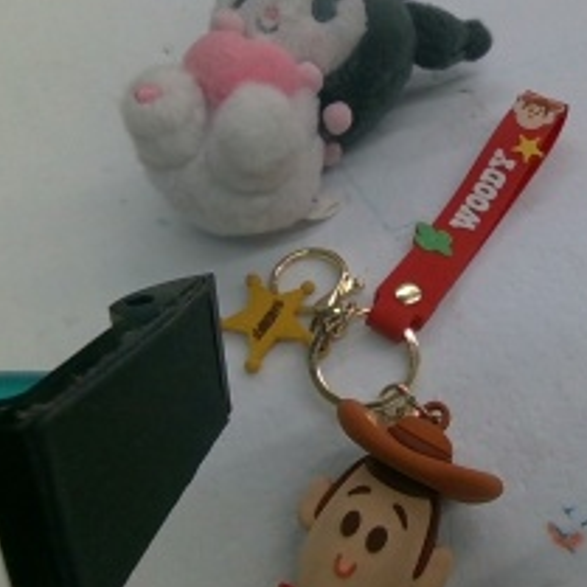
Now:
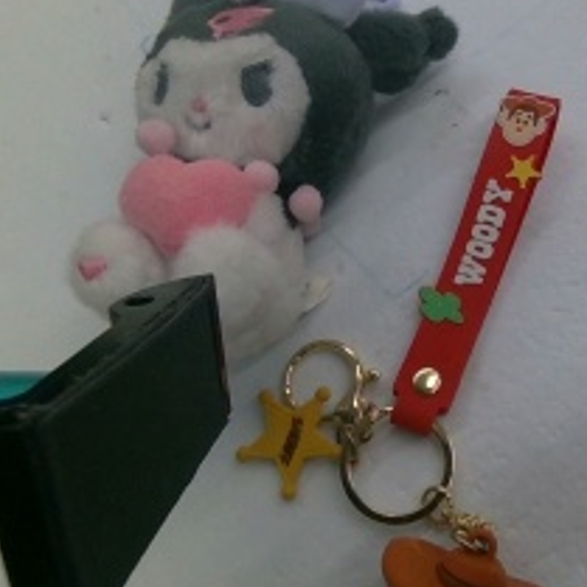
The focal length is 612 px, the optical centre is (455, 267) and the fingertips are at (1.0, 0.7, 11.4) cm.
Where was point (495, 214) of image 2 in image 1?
[497, 178]
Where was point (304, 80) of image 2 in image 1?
[366, 12]
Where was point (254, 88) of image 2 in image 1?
[321, 8]
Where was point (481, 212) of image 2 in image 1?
[485, 173]
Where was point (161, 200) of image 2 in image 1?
[224, 55]
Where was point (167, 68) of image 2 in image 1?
out of view
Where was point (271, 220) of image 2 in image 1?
[308, 111]
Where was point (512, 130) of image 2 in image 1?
[524, 117]
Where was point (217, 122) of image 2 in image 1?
[284, 25]
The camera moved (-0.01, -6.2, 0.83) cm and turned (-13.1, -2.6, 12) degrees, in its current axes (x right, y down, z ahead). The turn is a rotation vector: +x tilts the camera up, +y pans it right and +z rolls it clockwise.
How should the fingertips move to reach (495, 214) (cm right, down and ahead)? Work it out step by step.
In image 1: (497, 178)
Lens distortion: small
Corrected for the turn = (497, 178) rotated by (13.1, 2.6, -12) degrees = (492, 17)
Disparity in y = 17 − 214 = -197 px
Pixels from centre = 17 − 267 = -250 px
Depth = (focal length × move down − pixels from centre × move ahead) ÷ disparity = (612 × (-6.2) − (-250) × 0.83) ÷ (-197) = (-3794.4 − (-207.5)) ÷ (-197) = -3586.9 ÷ (-197) = 18.2 cm
Right of the camera = (x − centre x) × depth ÷ focal length = (495 − 455) × 18.2 ÷ 612 = 1.2 cm
Down from the camera = (y − centre y) × depth ÷ focal length = (214 − 267) × 18.2 ÷ 612 = -1.6 cm
Offset = (right, down, depth) − fingertips = (1.2, -1.6, 18.2) − (1.0, 0.7, 11.4) = (0.2, -2.3, 6.8) cm
Would closing now pinch that exact spot? no
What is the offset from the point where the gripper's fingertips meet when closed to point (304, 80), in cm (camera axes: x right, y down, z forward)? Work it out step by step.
In image 1: (366, 12)
Lens distortion: small
Corrected for the turn = (366, 12) rotated by (13.1, 2.6, -12) degrees = (311, -143)
Disparity in y = -143 − 80 = -223 px
Pixels from centre = -143 − 267 = -410 px
Depth = (focal length × move down − pixels from centre × move ahead) ÷ disparity = (612 × (-6.2) − (-410) × 0.83) ÷ (-223) = (-3794.4 − (-340.3)) ÷ (-223) = -3454.1 ÷ (-223) = 15.5 cm
Right of the camera = (x − centre x) × depth ÷ focal length = (304 − 455) × 15.5 ÷ 612 = -3.8 cm
Down from the camera = (y − centre y) × depth ÷ focal length = (80 − 267) × 15.5 ÷ 612 = -4.7 cm
Offset = (right, down, depth) − fingertips = (-3.8, -4.7, 15.5) − (1.0, 0.7, 11.4) = (-4.8, -5.4, 4.1) cm
Would closing now pinch that exact spot? no
